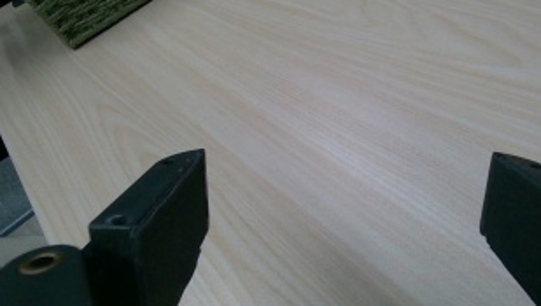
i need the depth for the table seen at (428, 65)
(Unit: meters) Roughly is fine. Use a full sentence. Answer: The camera sees the table seen at (428, 65) at a depth of 0.21 m.
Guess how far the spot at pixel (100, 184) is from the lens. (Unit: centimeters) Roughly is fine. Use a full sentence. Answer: The spot at pixel (100, 184) lies at roughly 24 cm from the camera.
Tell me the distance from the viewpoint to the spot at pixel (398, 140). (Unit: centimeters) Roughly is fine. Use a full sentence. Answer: In camera coordinates, the spot at pixel (398, 140) has a depth of 18 cm.
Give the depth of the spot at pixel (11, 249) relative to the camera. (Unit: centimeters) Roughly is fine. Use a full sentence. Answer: From the viewpoint of this photo, the spot at pixel (11, 249) is 35 cm away.
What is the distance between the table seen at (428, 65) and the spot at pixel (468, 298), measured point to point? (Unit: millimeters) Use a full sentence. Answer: The 3D distance between the table seen at (428, 65) and the spot at pixel (468, 298) comes to 128 mm.
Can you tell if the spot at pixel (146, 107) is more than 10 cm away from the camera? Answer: yes
